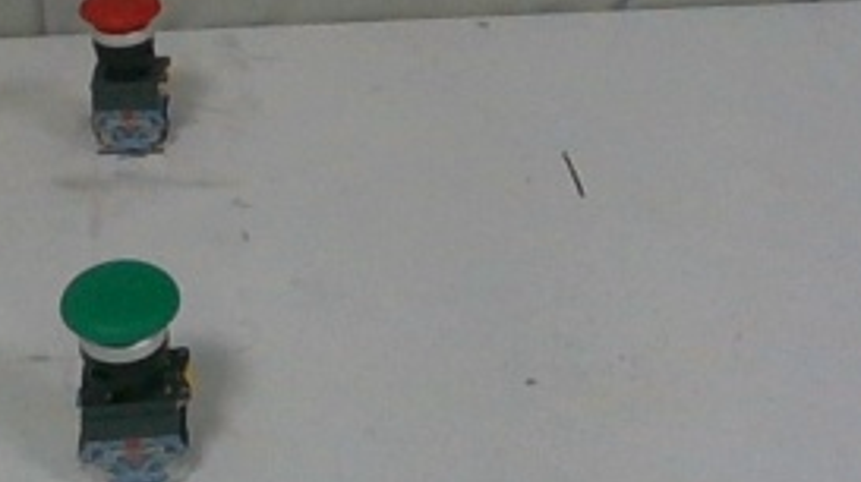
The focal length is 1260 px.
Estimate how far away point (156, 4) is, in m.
0.58
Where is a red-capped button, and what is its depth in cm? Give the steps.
Position in the image: (121, 7)
Edges: (80, 11), (159, 11)
Size in the image = 159 - 80 = 79 px
True size ≈ 3.7 cm
Distance = focal length × true size / size in the image = 1260 × 3.7 / 79 = 59.0 cm
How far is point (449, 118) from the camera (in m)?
0.63
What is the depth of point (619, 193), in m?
0.57
